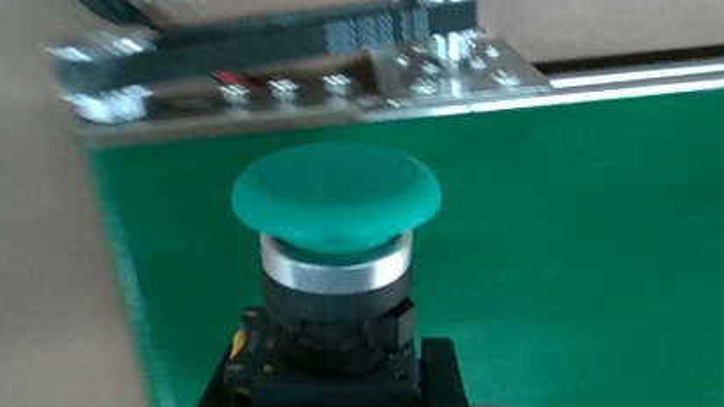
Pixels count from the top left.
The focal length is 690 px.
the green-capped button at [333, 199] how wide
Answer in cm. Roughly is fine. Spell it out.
Four centimetres.
